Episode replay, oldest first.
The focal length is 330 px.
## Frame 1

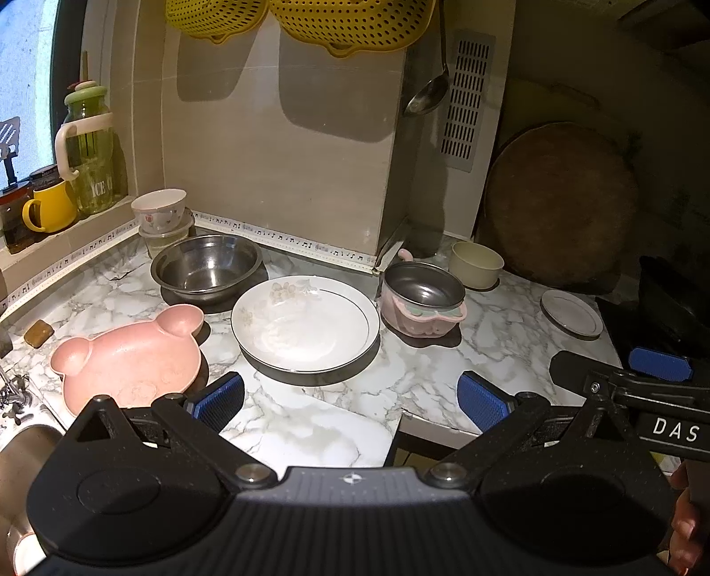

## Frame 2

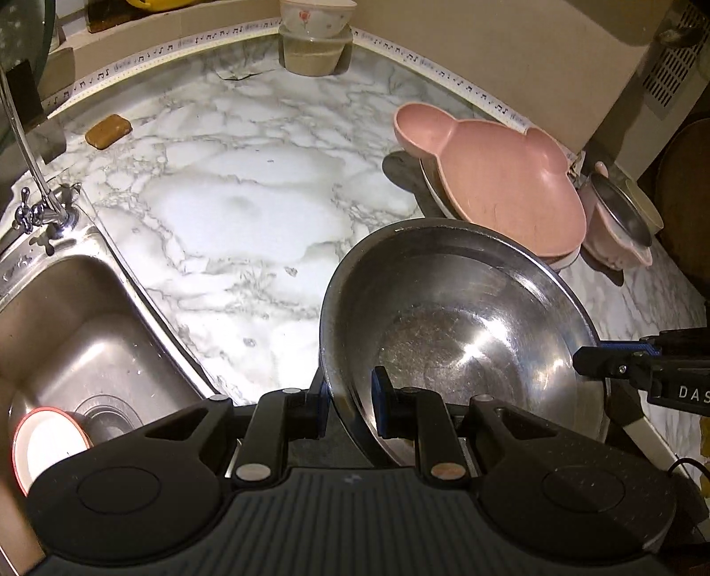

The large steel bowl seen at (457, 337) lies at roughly 8 inches from the camera.
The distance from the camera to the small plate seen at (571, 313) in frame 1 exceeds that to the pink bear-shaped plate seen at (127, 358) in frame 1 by 8 inches.
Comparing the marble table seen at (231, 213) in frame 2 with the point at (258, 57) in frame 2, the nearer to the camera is the marble table seen at (231, 213) in frame 2.
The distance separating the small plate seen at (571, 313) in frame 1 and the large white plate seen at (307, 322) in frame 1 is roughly 21 inches.
